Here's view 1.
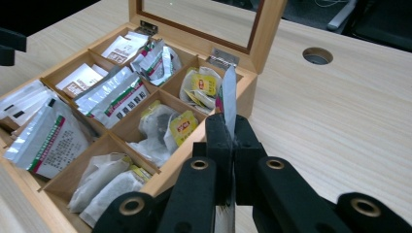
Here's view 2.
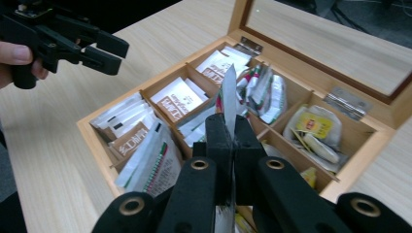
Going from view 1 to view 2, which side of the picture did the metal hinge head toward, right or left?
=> right
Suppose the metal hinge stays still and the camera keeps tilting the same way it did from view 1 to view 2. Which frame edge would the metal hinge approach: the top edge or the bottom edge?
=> the bottom edge
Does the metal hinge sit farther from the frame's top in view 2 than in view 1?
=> yes
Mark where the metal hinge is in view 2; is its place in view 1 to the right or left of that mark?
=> left
